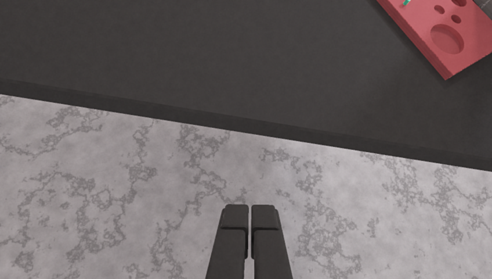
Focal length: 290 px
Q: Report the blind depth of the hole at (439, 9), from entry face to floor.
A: approximately 4 mm
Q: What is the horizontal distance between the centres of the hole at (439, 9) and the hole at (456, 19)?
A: approximately 21 mm
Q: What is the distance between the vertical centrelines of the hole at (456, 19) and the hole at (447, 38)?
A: approximately 35 mm
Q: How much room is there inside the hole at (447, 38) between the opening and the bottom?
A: approximately 6 mm
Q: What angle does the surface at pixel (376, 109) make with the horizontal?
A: approximately 0°
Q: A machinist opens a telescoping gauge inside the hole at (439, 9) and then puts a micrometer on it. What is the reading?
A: approximately 13 mm
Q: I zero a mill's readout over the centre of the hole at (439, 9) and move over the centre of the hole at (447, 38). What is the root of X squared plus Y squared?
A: approximately 40 mm
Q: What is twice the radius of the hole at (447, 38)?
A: approximately 39 mm
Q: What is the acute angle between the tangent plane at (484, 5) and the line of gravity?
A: approximately 0°
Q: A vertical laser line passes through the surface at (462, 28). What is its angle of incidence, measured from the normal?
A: approximately 0°
